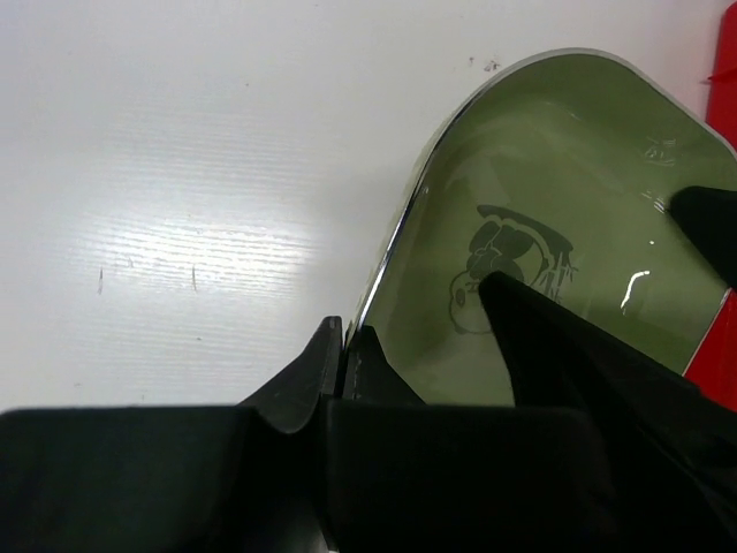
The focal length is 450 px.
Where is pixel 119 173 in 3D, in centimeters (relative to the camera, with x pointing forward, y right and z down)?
(31.2, -17.4, -7.5)

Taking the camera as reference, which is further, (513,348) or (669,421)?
(513,348)

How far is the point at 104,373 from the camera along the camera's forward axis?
0.322 m

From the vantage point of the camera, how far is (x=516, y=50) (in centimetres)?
33.1

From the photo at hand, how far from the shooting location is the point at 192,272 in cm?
32.2

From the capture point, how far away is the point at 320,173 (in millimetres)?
325

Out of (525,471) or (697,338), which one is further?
(697,338)

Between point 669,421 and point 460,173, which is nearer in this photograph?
point 669,421

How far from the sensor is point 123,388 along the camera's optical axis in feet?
1.064

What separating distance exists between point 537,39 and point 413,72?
9.6 cm

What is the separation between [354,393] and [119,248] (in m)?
0.291

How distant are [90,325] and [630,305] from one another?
33.4 centimetres

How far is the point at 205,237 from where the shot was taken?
1.053ft

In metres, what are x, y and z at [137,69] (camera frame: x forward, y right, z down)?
(0.308, -0.159, -0.145)

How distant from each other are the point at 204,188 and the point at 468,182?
21.4 cm

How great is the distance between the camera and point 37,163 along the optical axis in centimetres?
30.7

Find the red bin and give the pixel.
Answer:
(723, 69)

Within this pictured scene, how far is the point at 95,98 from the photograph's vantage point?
307 mm
